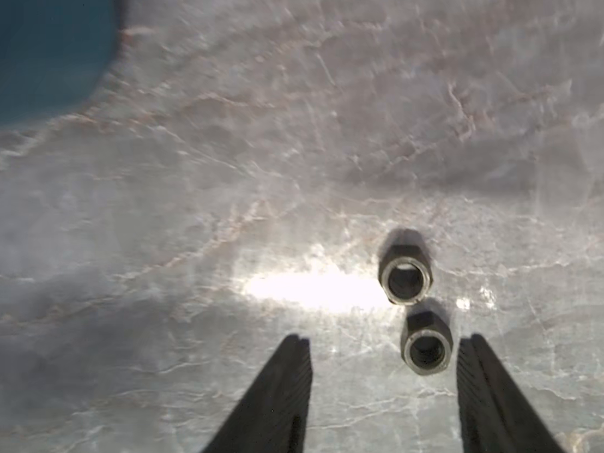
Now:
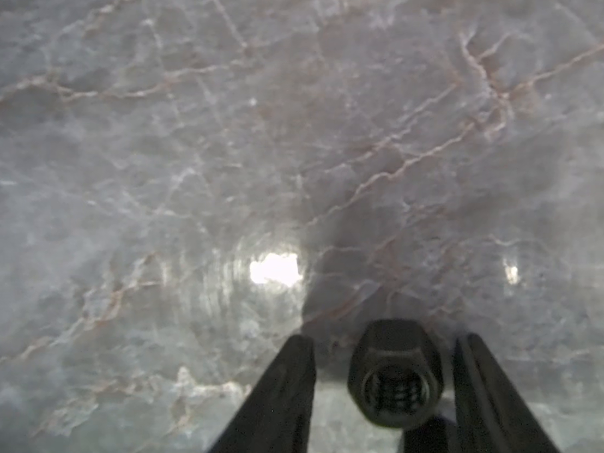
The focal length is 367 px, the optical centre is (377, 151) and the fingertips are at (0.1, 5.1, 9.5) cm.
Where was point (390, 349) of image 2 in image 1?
[402, 256]
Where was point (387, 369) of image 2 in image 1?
[401, 266]
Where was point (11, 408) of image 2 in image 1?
[153, 301]
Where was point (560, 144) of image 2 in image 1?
[500, 145]
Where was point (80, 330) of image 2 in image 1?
[210, 247]
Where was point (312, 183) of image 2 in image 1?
[363, 161]
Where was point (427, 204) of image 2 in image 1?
[427, 175]
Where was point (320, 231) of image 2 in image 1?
[365, 189]
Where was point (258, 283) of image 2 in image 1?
[326, 220]
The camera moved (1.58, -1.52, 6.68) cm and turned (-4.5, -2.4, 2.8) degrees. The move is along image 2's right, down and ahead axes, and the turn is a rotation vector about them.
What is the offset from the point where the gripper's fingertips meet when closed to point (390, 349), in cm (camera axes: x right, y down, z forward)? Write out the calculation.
Match in image 1: (402, 256)
Lens distortion: small
Corrected for the turn = (402, 256) rotated by (4.5, 2.4, -2.8) degrees = (421, 224)
Parallax in y = 224 - 349 = -125 px
Pixels from centre = 224 - 151 = 73 px
Depth = (focal length × move down - pixels from centre × move ahead) / parallax = (367 × (-1.52) - 73 × 6.68) / (-125) = (-557.84 - 487.64) / (-125) = -1045.48 / (-125) = 8.4 cm
Right of the camera ≈ 0.3 cm
Down from the camera ≈ 4.2 cm
From the fingertips = (right, down, depth) - fingertips = (0.3, 4.2, 8.4) - (0.1, 5.1, 9.5) = (0.2, -0.9, -1.1) cm
Between the fingers? maybe
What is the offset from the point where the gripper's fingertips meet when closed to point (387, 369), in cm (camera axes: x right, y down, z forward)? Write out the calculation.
Match in image 1: (401, 266)
Lens distortion: small
Corrected for the turn = (401, 266) rotated by (4.5, 2.4, -2.8) degrees = (421, 234)
Parallax in y = 234 - 369 = -135 px
Pixels from centre = 234 - 151 = 83 px
Depth = (focal length × move down - pixels from centre × move ahead) / parallax = (367 × (-1.52) - 83 × 6.68) / (-135) = (-557.84 - 554.44) / (-135) = -1112.28 / (-135) = 8.2 cm
Right of the camera ≈ 0.2 cm
Down from the camera ≈ 4.6 cm
From the fingertips = (right, down, depth) - fingertips = (0.2, 4.6, 8.2) - (0.1, 5.1, 9.5) = (0.1, -0.5, -1.3) cm
Between the fingers? maybe
